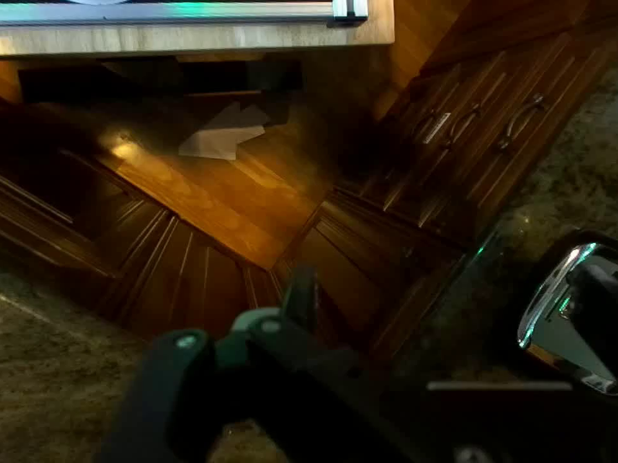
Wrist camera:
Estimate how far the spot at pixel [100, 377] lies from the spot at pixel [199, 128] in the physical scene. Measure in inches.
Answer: From the spot at pixel [199, 128] to the spot at pixel [100, 377] it is 39.3 inches.
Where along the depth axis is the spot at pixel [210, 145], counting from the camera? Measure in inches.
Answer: In camera coordinates, the spot at pixel [210, 145] has a depth of 53.5 inches.
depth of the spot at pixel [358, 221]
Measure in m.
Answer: Along the camera's viewing axis, the spot at pixel [358, 221] is 0.959 metres out.
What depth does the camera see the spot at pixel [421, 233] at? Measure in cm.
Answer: From where the picture was taken, the spot at pixel [421, 233] is about 65.5 centimetres away.
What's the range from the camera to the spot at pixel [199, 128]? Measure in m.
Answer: The camera sees the spot at pixel [199, 128] at a depth of 1.343 metres.
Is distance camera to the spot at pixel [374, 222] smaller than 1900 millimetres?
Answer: yes
